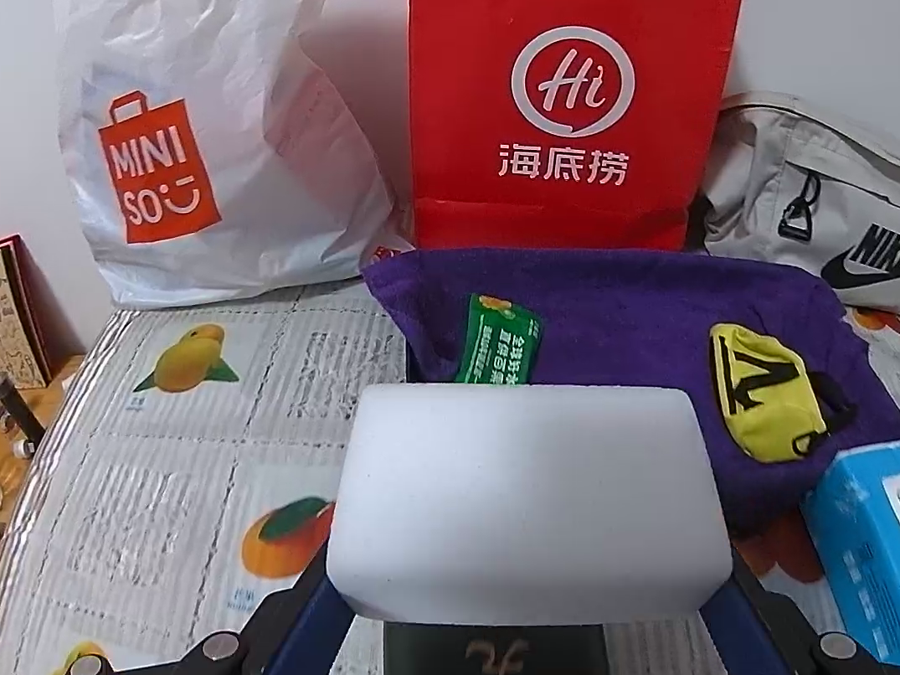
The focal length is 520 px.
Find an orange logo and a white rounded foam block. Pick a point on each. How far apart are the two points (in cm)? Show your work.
Orange logo: pixel (157, 173), depth ≈ 23.0 cm
White rounded foam block: pixel (483, 506), depth ≈ 9.8 cm
Offset across the image ≈ 27.1 cm
Depth offset = 23.0 - 9.8 = 13.2 cm
Straight-line distance = sqrt(offset across the image^2 + depth offset^2) = sqrt(27.1^2 + 13.2^2) = 30.1 cm
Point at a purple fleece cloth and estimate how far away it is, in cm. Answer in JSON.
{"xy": [627, 317], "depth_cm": 37.5}
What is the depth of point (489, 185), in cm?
36.4
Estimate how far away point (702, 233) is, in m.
0.468
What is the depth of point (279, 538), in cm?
23.7
